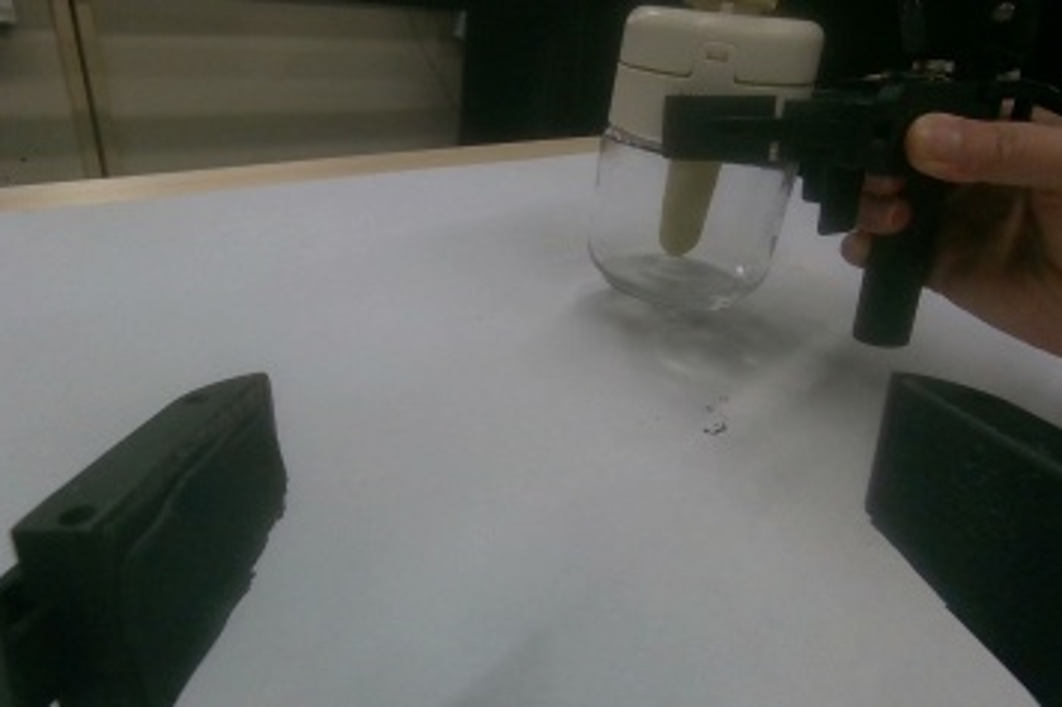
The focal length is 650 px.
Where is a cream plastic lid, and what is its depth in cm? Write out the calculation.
Location: (693, 52)
Edges: (618, 72), (809, 85)
Size in the image = sqrt((809 - 618)**2 + (85 - 72)**2) = 191 px
Real size ~ 7.3 cm
Depth = focal length * real size / size in the image = 650 * 7.3 / 191 = 24.8 cm
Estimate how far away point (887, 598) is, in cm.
19.8
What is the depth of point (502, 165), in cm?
50.7
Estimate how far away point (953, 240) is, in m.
0.265
